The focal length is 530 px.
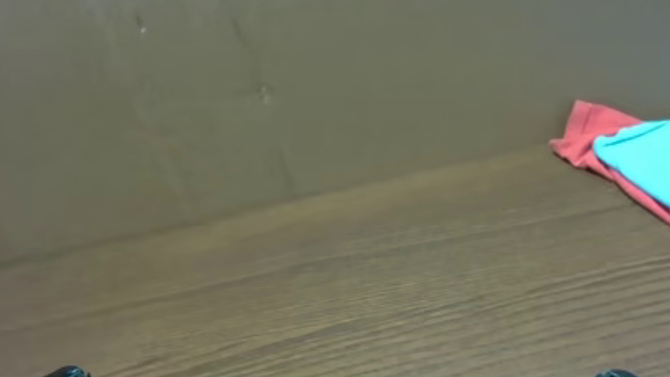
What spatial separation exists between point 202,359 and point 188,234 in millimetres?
253

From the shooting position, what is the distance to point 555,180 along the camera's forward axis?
52.2 cm

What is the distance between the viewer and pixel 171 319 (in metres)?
0.479

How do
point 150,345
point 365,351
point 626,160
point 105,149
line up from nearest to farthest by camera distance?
point 365,351 < point 150,345 < point 626,160 < point 105,149

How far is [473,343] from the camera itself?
35.2cm

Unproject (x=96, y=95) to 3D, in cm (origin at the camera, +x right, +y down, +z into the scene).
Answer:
(-27.0, -10.5, 60.5)

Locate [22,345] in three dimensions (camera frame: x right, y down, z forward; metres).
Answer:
(-0.304, 0.152, 0.509)

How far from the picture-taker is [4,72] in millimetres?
597

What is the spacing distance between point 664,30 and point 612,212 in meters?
0.247

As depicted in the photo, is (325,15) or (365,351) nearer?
(365,351)

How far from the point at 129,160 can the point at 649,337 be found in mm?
558

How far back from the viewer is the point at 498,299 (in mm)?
385

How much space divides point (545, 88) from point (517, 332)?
1.099ft

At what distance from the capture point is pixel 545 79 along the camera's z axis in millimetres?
583

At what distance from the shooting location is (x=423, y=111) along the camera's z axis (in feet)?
1.975

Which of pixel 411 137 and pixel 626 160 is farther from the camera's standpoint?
pixel 411 137

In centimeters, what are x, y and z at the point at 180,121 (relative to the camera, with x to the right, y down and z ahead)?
(-17.9, -7.7, 61.5)

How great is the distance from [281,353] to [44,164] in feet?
1.400

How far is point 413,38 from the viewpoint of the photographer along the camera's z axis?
1.864ft

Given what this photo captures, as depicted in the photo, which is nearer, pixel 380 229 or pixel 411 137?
pixel 380 229

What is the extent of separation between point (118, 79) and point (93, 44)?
0.043 meters

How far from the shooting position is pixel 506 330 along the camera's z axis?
0.353 meters

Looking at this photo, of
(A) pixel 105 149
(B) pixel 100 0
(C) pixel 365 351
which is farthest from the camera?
(A) pixel 105 149
